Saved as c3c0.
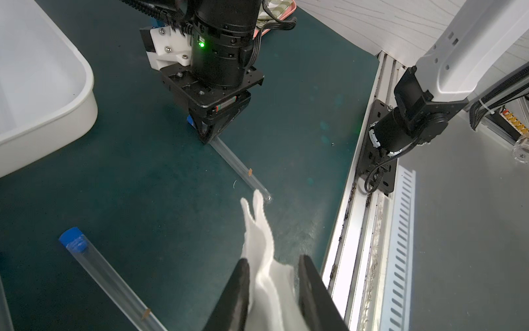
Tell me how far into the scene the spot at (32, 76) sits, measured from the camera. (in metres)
Around 0.280 m
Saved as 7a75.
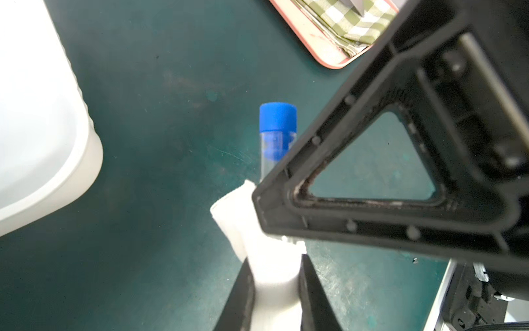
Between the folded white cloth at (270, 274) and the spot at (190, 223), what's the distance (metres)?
Around 0.148 m
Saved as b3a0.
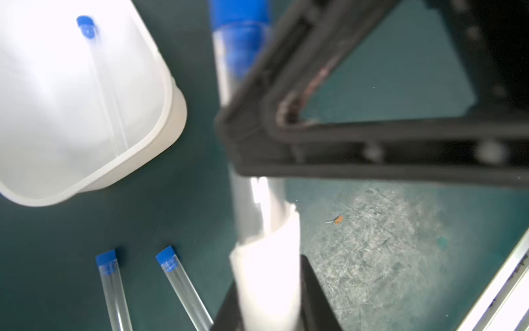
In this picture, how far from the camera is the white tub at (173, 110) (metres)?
Around 0.193 m
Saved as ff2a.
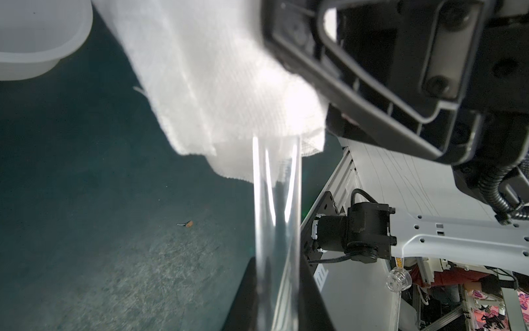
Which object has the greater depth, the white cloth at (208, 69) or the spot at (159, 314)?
The spot at (159, 314)
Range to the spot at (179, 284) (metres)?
Around 0.257 m
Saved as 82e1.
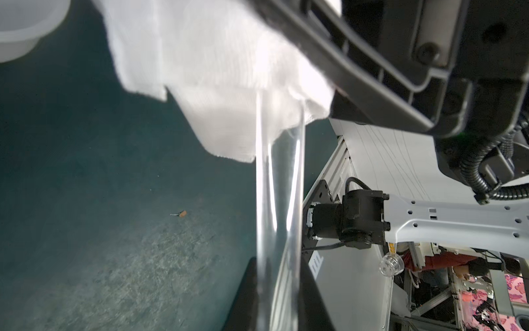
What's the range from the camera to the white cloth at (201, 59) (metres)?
Around 0.049 m
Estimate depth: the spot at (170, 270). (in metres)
Around 0.250 m
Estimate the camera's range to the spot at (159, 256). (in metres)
Around 0.243 m
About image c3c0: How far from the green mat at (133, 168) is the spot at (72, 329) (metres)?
Around 0.144 m
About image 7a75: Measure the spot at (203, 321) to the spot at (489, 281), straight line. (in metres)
Around 0.330 m
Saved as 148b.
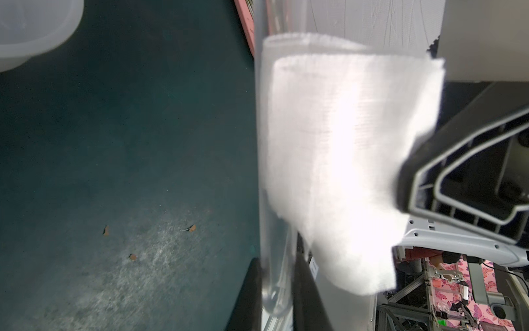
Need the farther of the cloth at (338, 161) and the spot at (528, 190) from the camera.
The spot at (528, 190)
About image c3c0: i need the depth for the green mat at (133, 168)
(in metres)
Around 0.275 m
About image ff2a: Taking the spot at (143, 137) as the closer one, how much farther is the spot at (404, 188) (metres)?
Around 0.399 m
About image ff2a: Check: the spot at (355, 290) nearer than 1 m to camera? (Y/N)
Y
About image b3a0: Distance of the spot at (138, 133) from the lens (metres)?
Around 0.248 m
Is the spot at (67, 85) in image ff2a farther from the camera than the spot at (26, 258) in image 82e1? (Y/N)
Y
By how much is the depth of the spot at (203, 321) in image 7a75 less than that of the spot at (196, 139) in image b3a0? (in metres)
0.044 m
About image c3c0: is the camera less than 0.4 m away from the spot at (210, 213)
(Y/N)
Y
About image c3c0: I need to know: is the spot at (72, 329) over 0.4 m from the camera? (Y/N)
N
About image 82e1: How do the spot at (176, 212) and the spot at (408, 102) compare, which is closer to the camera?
The spot at (408, 102)
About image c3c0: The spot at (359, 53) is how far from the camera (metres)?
Around 0.537 m
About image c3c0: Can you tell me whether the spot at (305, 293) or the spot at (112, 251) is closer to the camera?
The spot at (305, 293)
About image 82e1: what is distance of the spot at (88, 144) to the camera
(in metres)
Around 0.206 m
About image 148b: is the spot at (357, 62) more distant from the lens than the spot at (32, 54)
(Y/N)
N
